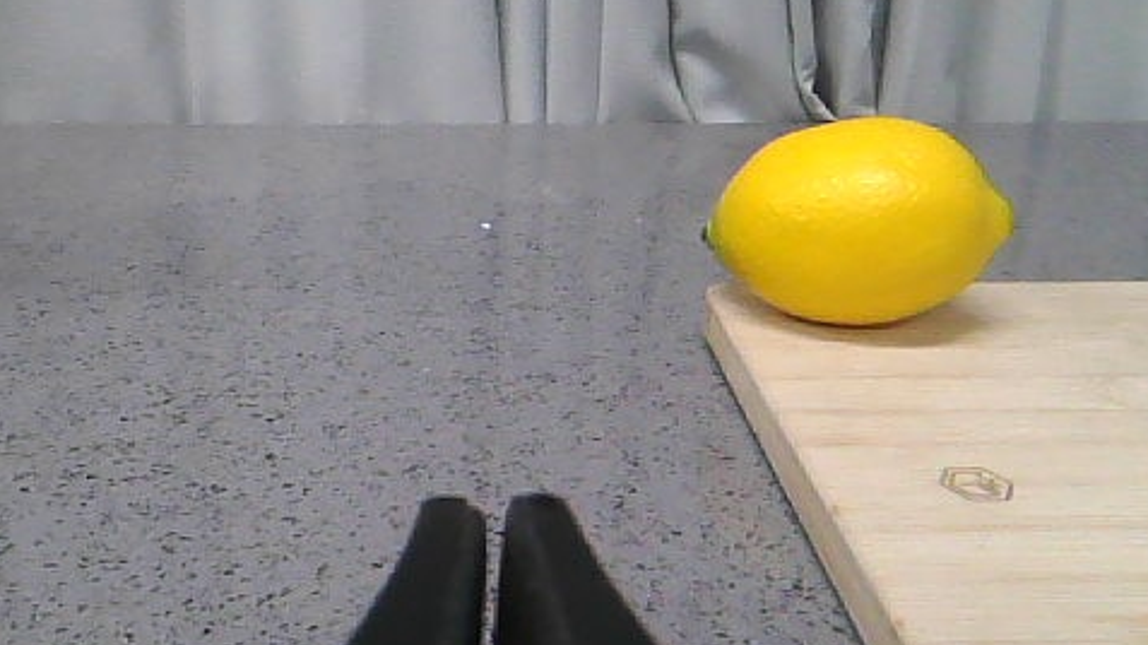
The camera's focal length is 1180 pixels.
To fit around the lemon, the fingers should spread 7.5 cm.
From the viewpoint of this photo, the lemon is 35.8 cm away.
